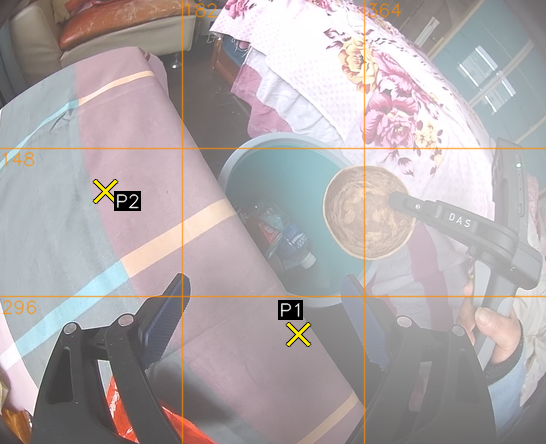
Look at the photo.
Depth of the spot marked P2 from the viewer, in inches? 5.1
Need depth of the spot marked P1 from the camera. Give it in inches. 5.8
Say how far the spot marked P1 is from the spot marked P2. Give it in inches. 7.4
